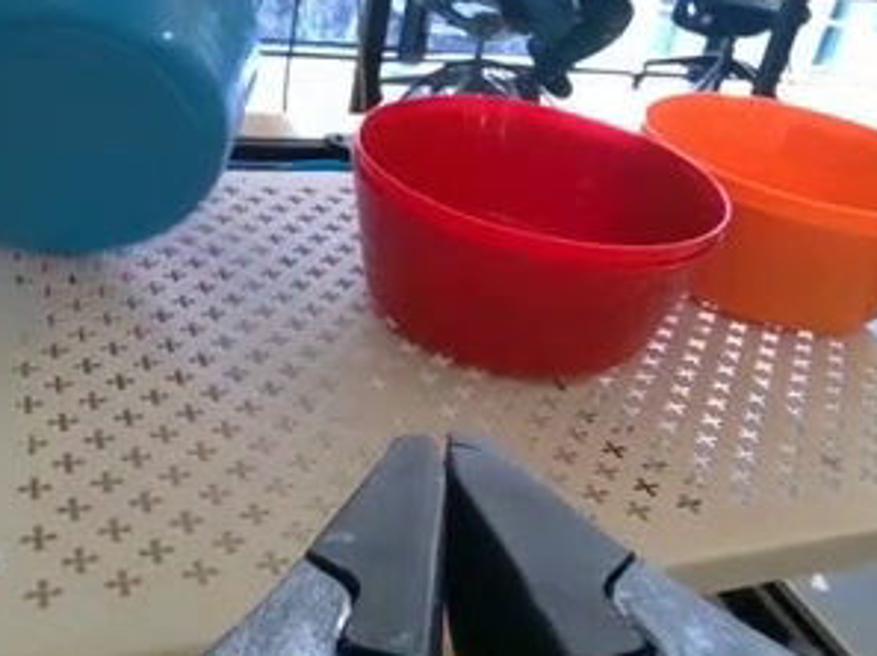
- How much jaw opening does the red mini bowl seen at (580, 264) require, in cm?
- 9.4 cm.
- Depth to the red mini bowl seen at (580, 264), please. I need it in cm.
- 24.9 cm.
